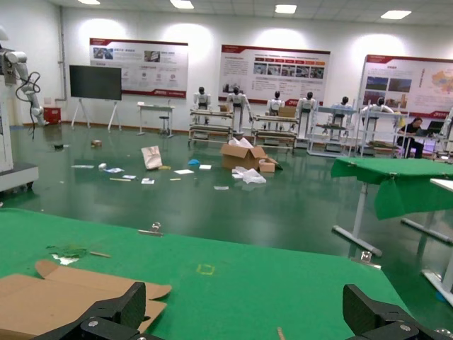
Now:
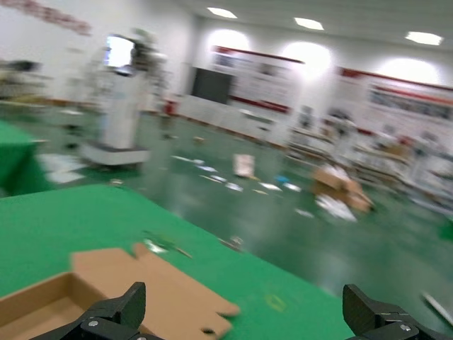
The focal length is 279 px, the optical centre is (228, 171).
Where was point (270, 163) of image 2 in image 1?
[178, 149]
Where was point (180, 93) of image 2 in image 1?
[60, 96]
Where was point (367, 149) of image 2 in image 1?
[262, 116]
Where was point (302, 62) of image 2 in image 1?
[185, 44]
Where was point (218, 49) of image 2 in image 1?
[93, 42]
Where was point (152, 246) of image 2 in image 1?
[60, 260]
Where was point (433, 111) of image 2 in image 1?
[307, 72]
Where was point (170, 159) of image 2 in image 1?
[69, 170]
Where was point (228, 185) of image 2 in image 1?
[141, 181]
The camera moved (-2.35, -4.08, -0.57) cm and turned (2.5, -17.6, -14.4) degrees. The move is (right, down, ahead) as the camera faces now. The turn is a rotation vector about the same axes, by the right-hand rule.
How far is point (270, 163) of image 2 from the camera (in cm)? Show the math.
In image 1: (178, 149)
Lens distortion: small
With the camera's turn undone = (178, 149) rotated by (-2.5, 17.6, 14.4) degrees = (269, 160)
Parallax in y = 160 - 163 = -3 px, too small to triangulate
Depth ≈ 541.6 cm
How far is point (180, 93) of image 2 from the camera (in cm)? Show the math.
In image 1: (60, 96)
Lens distortion: small
With the camera's turn undone = (60, 96) rotated by (-2.5, 17.6, 14.4) degrees = (180, 92)
Parallax in y = 92 - 93 = -1 px, too small to triangulate
Depth ≈ 783.7 cm
